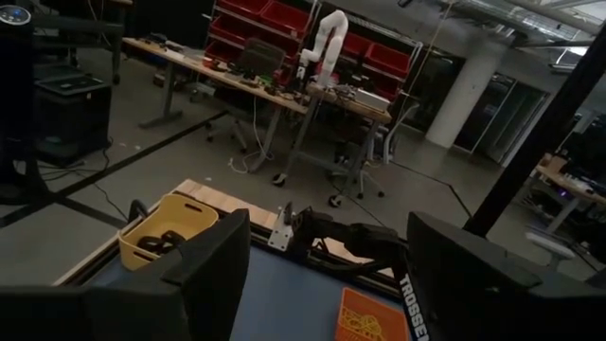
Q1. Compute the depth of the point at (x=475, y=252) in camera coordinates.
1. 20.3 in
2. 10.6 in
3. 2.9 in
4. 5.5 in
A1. 3

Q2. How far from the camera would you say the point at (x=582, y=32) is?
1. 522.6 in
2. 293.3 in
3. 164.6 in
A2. 3

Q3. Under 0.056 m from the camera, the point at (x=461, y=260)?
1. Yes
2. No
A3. 2

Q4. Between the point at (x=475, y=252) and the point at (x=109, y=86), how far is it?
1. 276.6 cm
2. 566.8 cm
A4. 1

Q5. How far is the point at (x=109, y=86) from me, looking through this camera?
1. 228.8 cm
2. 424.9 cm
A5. 1

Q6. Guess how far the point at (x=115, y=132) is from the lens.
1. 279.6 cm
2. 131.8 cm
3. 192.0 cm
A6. 1

